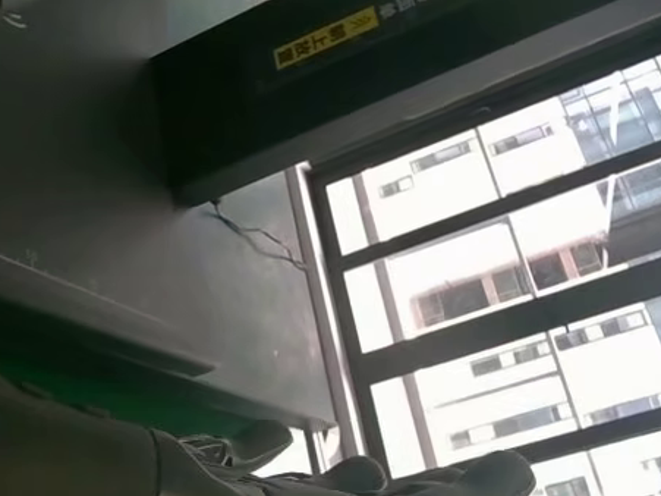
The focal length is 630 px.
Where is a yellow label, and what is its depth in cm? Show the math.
Pixel: (355, 24)
Opposite edges: (276, 61), (377, 15)
Span in the image = √((377 - 276)² + (61 - 15)²) = 111 px
Real span ≈ 9.2 cm
Distance from the camera = focal length × real span / span in the image = 630 × 9.2 / 111 = 52.2 cm
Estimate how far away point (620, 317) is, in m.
2.978
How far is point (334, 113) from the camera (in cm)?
50.4
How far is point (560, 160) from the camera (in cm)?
333.5
